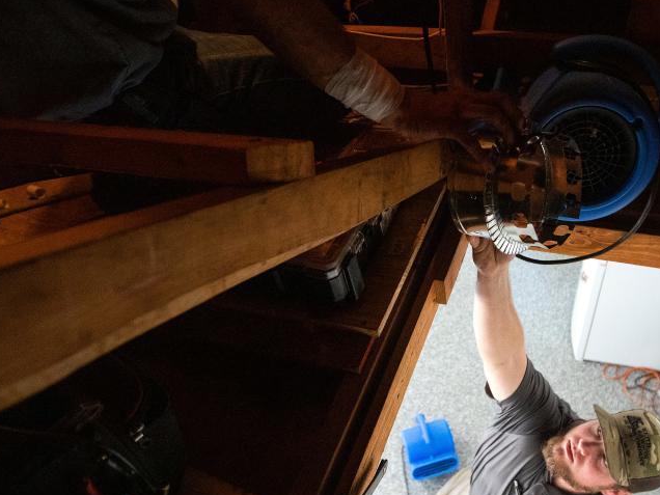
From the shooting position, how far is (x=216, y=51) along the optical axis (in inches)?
42.7

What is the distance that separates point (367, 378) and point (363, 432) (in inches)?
4.5

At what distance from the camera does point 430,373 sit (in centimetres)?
302

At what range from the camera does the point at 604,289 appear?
255cm

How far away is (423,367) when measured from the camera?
3.05m

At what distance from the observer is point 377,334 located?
39.2 inches

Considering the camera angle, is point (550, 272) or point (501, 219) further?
point (550, 272)

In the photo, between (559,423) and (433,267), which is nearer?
(433,267)

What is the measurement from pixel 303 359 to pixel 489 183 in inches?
21.5

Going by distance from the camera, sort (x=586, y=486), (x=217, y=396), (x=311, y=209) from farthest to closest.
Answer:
(x=586, y=486)
(x=217, y=396)
(x=311, y=209)

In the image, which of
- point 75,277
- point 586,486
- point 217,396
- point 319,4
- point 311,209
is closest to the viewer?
point 75,277

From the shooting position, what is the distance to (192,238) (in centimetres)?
38

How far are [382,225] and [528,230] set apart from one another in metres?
0.39

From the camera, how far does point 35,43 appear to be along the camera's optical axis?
796 millimetres

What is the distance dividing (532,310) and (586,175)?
2489 millimetres

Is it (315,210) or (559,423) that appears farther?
(559,423)

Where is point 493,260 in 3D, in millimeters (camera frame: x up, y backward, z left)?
(-41, -1412, -507)

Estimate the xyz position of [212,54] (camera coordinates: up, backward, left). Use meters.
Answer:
(0.41, -1.07, 0.24)

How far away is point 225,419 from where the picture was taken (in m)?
1.04

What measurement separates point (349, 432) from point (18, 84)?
851mm

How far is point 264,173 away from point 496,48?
131 cm

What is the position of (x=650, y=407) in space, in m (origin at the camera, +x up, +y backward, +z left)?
(-0.96, -2.59, -1.92)

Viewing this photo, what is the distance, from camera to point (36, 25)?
782 millimetres
